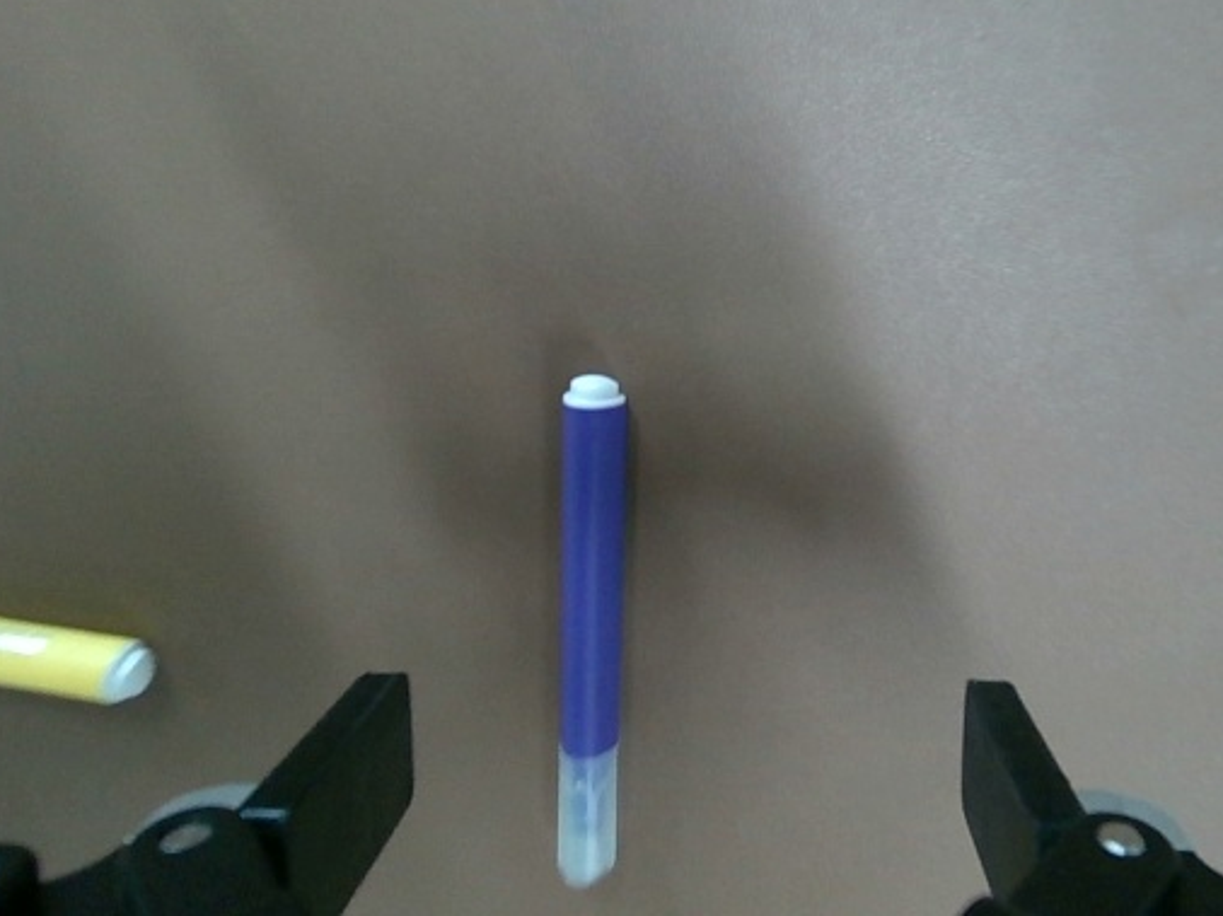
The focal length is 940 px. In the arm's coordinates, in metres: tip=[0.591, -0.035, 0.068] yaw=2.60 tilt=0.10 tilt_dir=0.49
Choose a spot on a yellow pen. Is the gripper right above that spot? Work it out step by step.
Yellow pen: pixel (25, 656)
Spot straight below the gripper: (723, 542)
Offset right in the picture ≈ -0.182 m
Offset up in the picture ≈ -0.028 m
Picture right, in the arm's axes = (cos(yaw), sin(yaw)) = (cos(2.60), sin(2.60)) = (-0.857, 0.516)
Picture up, in the arm's axes = (-sin(yaw), cos(yaw)) = (-0.516, -0.857)
Move = offset right · picture right + offset up · picture up = -0.182 · (-0.857, 0.516) + (-0.028) · (-0.516, -0.857) = (0.170, -0.070) m
Target = tip + move = (0.591, -0.035) + (0.170, -0.070) = (0.761, -0.105) m
Distance to move = √(0.170² + (-0.070)²) = 0.184 m
Lined up (within 0.02 m)? 0.184 ≥ 0.02, so no
